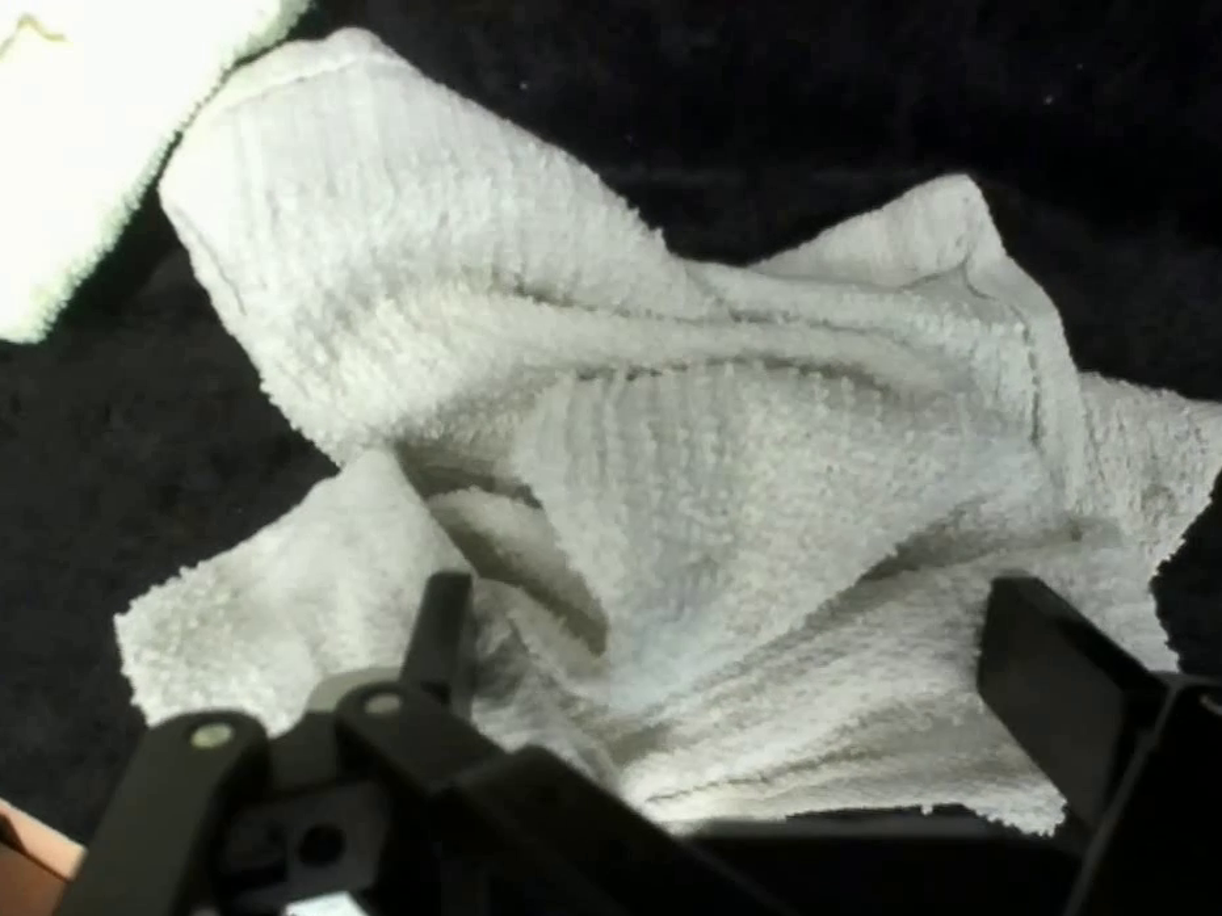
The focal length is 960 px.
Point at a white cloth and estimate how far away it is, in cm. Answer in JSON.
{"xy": [735, 463], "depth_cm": 15.1}
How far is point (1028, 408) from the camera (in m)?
0.165
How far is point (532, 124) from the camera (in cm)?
18.5
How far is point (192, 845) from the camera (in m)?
0.089
